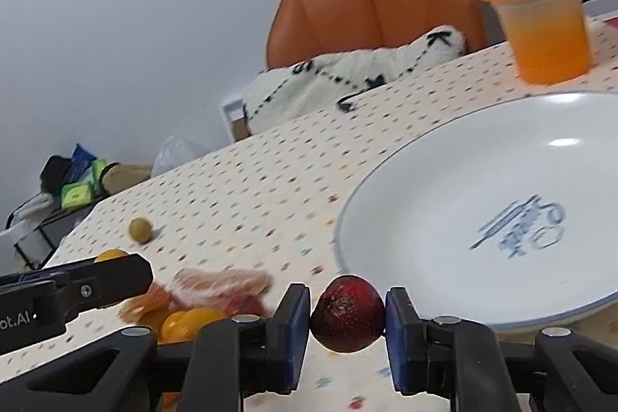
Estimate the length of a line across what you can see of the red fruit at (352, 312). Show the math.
Real size ~ 2.0 cm
Edges: (321, 343), (375, 290)
Apparent size = sqrt((375 - 321)**2 + (343 - 290)**2) = 76 px
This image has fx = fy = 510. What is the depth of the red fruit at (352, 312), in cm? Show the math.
Distance from the camera = focal length * real size / apparent size = 510 * 2.0 / 76 = 13.4 cm
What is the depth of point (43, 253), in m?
2.019
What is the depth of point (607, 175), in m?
0.274
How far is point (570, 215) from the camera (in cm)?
26.6
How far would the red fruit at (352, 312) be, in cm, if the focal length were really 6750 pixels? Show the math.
Distance from the camera = focal length * real size / apparent size = 6750 * 2.0 / 76 = 177.6 cm
